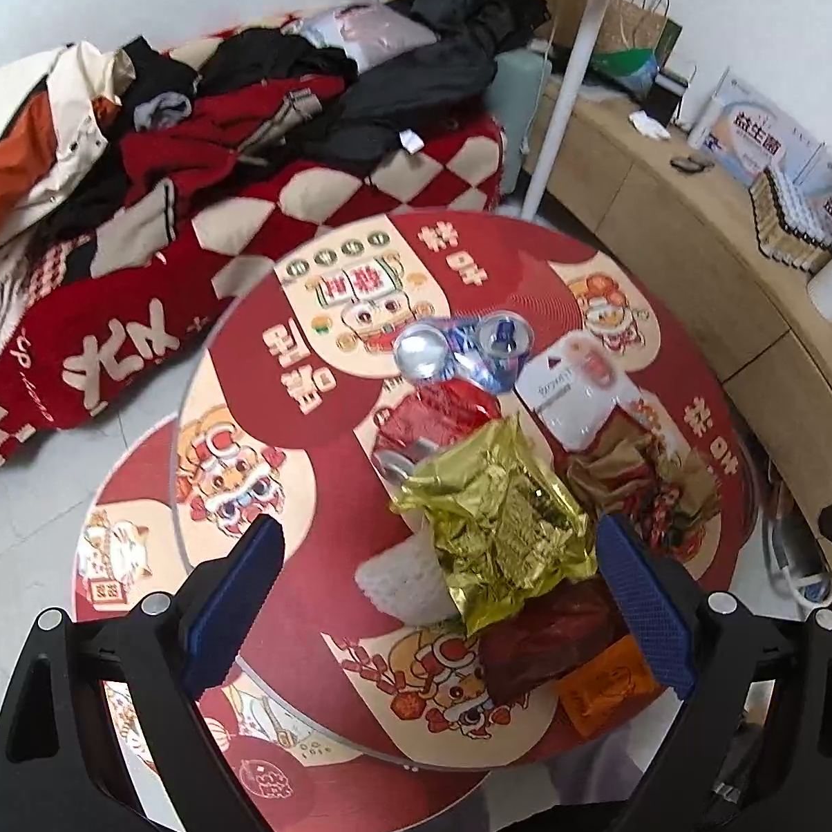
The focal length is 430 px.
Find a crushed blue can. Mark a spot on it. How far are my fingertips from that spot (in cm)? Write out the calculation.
Where the fingertips would meet: at (436, 508), depth ~ 13.1 cm
Crushed blue can: at (467, 348), depth ~ 39.5 cm
Ahead = object depth - fingertip depth = 39.5 - 13.1 = 26.4 cm
Right of the fingertips ~ 2.9 cm
Down from the fingertips ~ -8.1 cm
Straight-line distance = sqrt(ahead**2 + right**2 + down**2) = sqrt(26.4**2 + 2.9**2 + (-8.1)**2) = 27.8 cm
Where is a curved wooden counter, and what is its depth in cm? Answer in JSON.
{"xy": [715, 269], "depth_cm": 64.8}
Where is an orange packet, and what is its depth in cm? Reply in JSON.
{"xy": [604, 685], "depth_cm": 27.0}
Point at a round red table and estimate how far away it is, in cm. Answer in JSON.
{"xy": [314, 410], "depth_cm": 36.0}
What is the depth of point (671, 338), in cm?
45.7
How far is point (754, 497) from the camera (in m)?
0.58
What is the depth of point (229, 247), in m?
0.63
